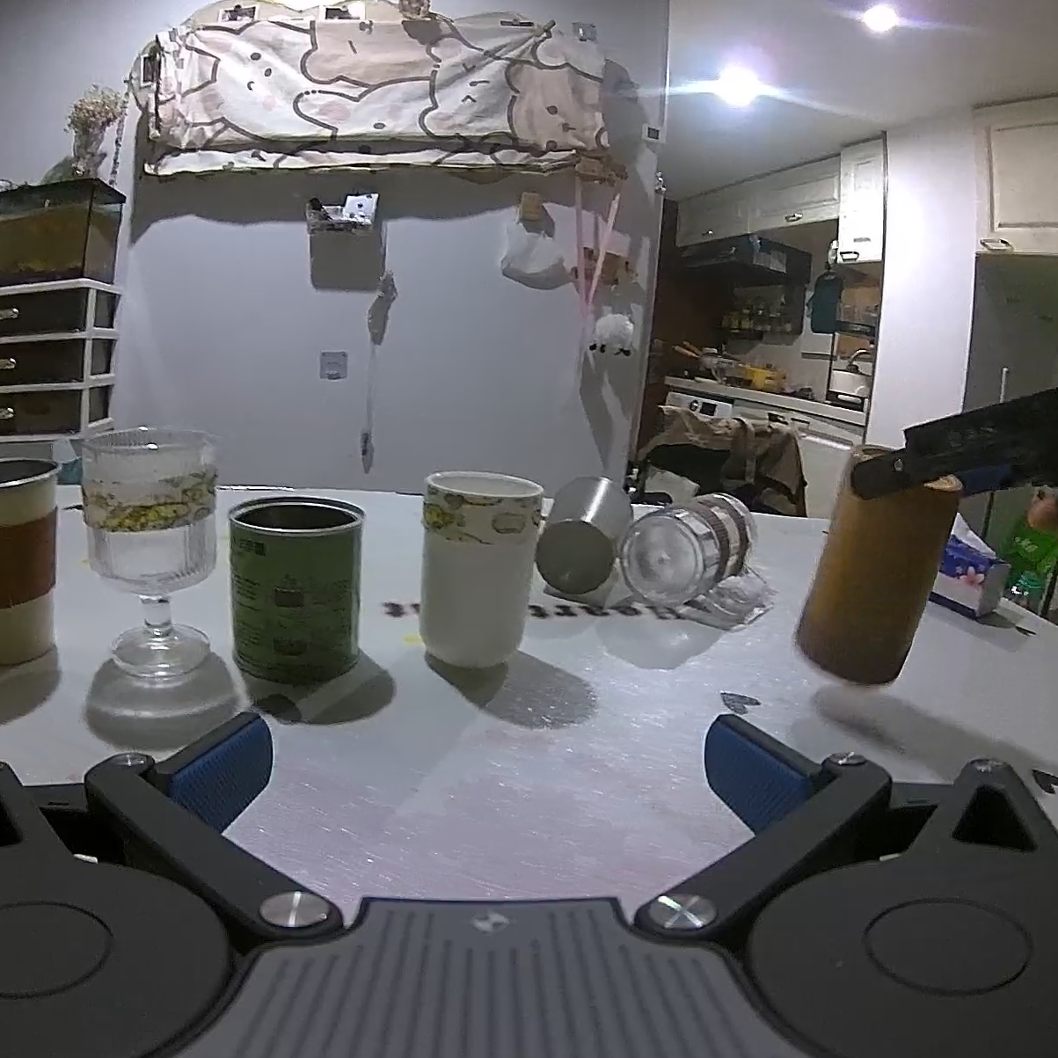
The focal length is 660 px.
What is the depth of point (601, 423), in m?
1.402
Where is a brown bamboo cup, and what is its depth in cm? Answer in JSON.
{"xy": [878, 576], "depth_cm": 29.7}
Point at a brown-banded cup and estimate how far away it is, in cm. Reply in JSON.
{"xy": [3, 558], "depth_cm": 27.2}
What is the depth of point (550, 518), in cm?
50.1
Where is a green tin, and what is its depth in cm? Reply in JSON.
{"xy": [295, 589], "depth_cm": 31.6}
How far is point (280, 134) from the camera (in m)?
1.035
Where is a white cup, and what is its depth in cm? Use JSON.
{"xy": [479, 567], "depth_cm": 34.0}
